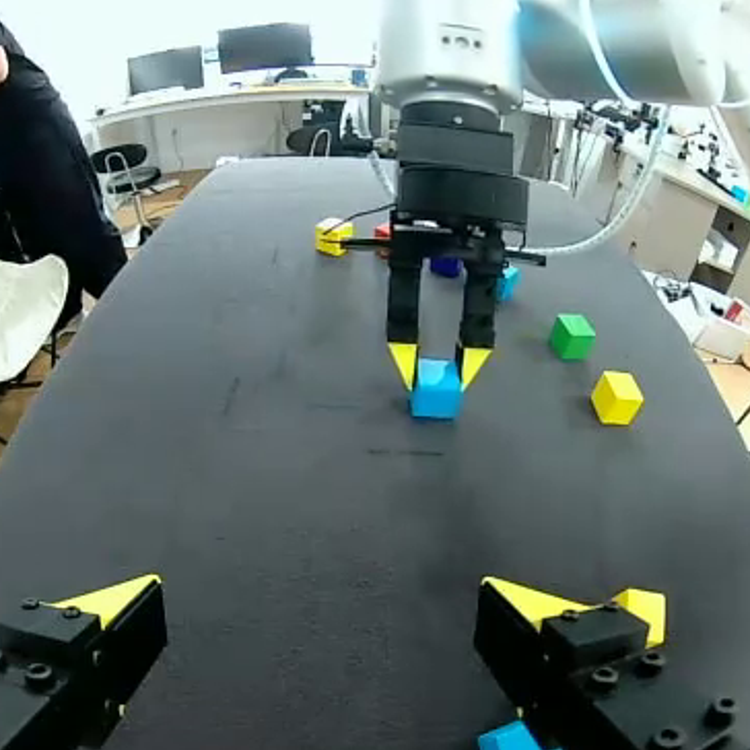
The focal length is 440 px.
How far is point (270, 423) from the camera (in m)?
0.303
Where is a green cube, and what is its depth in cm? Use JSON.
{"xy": [571, 334], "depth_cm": 32.2}
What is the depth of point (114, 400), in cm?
32.3
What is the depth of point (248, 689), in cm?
19.1
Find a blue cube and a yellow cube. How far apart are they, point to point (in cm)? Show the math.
Blue cube: pixel (437, 390), depth ~ 28.2 cm
Yellow cube: pixel (617, 396), depth ~ 27.5 cm
Gap across the image ~ 14.9 cm
Depth gap = 28.2 - 27.5 = 0.7 cm
Total distance = sqrt(gap across the image**2 + depth gap**2) = sqrt(14.9**2 + 0.7**2) = 14.9 cm
